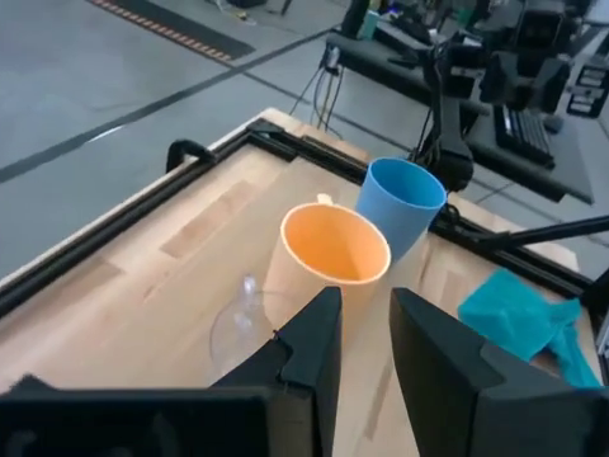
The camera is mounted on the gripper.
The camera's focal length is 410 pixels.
> What's the length of the vector from pixel (360, 113) to pixel (407, 48)?
A: 3.9 m
B: 1.9 m
B
> From pixel (312, 194), how far is pixel (569, 43)?
A: 0.2 m
B: 0.1 m
C: 0.4 m
C
> Compared to pixel (52, 193), how much farther from the lens is pixel (360, 113)?
A: 0.6 m
B: 2.7 m
C: 1.2 m
D: 0.3 m
C
> What's the distance from my viewpoint to pixel (407, 48)?
A: 1.1 m
B: 0.5 m
C: 0.3 m
A
> What's the camera-distance offset of pixel (72, 75) beyond pixel (312, 194)?
A: 1.7 m
B: 1.0 m
C: 3.0 m
D: 0.6 m
A
> Determine whether pixel (149, 64) is positioned farther from the camera than pixel (569, 43).
A: No
B: Yes
B
> distance from pixel (149, 64) to pixel (72, 75)?
A: 0.5 m
B: 0.3 m
C: 0.2 m
D: 0.9 m
A
